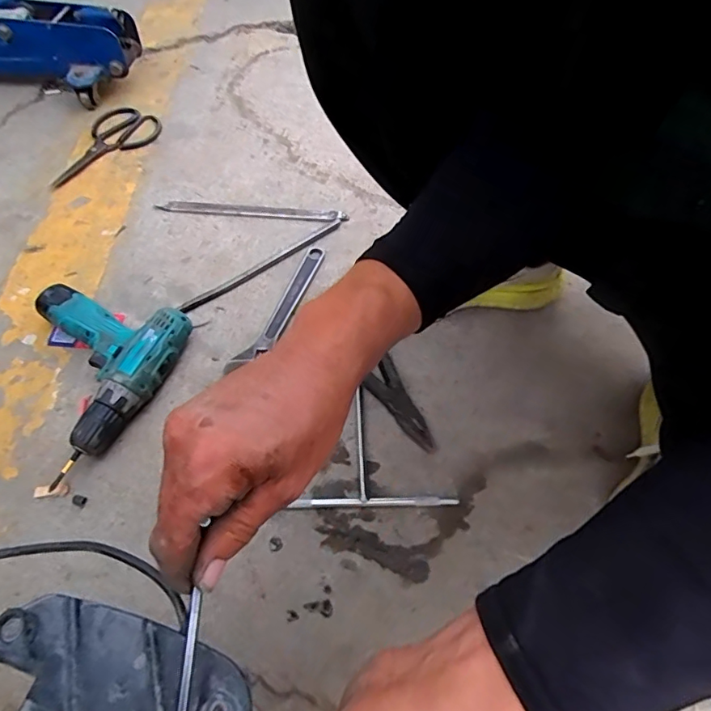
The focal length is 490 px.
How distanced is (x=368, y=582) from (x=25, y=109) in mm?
935

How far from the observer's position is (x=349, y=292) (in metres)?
0.275

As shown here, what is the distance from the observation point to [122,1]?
1.078 metres

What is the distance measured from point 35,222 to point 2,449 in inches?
13.81

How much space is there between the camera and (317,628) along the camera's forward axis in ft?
1.542

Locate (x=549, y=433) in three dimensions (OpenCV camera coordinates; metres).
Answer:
(0.220, 0.087, 0.580)

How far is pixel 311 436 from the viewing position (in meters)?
0.239

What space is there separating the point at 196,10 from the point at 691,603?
1.288 meters

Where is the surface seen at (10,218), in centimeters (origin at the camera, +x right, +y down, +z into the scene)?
(-51.0, -20.2, 68.7)

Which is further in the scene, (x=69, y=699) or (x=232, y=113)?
(x=232, y=113)

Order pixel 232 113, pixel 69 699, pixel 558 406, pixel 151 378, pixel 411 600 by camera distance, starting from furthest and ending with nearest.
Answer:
pixel 232 113 > pixel 558 406 > pixel 151 378 > pixel 411 600 > pixel 69 699

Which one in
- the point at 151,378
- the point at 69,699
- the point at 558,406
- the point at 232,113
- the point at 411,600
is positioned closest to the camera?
the point at 69,699

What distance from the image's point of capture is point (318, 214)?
73.1cm

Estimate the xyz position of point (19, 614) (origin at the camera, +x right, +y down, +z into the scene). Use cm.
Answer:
(-17.1, 13.1, 25.0)

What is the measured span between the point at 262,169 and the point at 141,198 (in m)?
0.195

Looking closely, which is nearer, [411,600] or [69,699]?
[69,699]

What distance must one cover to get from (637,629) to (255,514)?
0.161m

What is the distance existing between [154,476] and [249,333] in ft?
0.665

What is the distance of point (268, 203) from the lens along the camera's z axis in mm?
746

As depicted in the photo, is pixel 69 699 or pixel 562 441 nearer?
pixel 69 699

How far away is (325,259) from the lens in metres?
0.691

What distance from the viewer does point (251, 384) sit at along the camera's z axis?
0.795 ft

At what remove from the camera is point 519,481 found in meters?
0.549
